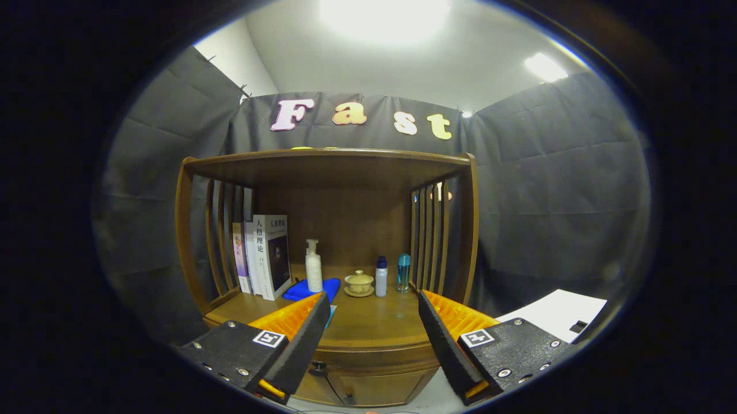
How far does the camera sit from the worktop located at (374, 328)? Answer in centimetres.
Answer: I'd estimate 33.4 cm.
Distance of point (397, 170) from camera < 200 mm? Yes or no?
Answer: no
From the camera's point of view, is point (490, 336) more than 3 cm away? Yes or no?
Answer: yes
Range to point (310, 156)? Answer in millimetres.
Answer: Somewhere near 264 mm.
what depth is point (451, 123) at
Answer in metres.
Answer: 1.104 m from the camera.
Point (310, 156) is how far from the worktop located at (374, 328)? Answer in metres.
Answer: That's roughly 0.398 m.
